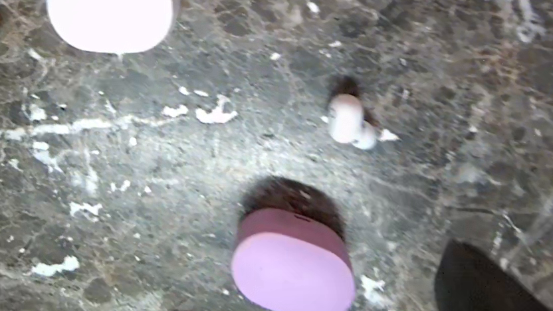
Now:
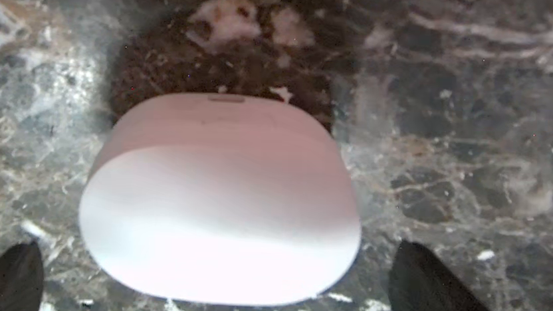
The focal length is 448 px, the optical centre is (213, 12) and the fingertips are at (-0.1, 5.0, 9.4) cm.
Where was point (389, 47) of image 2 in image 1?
out of view
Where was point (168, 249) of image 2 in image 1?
[84, 10]
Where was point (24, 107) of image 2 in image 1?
out of view
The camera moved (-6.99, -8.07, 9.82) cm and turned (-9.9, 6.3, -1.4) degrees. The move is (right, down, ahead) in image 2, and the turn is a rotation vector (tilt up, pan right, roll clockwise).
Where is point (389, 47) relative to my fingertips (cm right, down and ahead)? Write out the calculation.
Match in image 1: out of view, so can't triangulate
Depth by eye ≈ 10.4 cm
Right of the camera = (x - centre x) * depth / focal length = (389 - 213) * 10.4 / 448 = 4.1 cm
Down from the camera = (y - centre y) * depth / focal length = (47 - 12) * 10.4 / 448 = 0.8 cm
Offset = (right, down, depth) - fingertips = (4.1, 0.8, 10.4) - (-0.1, 5.0, 9.4) = (4.2, -4.2, 1.0) cm
Would closing now pinch that exact spot? no
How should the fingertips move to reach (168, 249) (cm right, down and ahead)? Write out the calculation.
Match in image 1: (84, 10)
Lens distortion: small
Without the rotation = (84, 10) rotated by (9.9, -6.3, 1.4) degrees = (27, -74)
Shift in y = -74 - 249 = -323 px
Pixels from centre = -74 - 12 = -86 px
Depth = (focal length * move down - pixels from centre * move ahead) / shift = (448 * (-8.07) - (-86) * 9.82) / (-323) = (-3615.36 - (-844.52)) / (-323) = -2770.84 / (-323) = 8.6 cm
Right of the camera ≈ -0.9 cm
Down from the camera ≈ 4.3 cm
Offset = (right, down, depth) - fingertips = (-0.9, 4.3, 8.6) - (-0.1, 5.0, 9.4) = (-0.8, -0.7, -0.8) cm
Would closing now pinch that exact spot? maybe
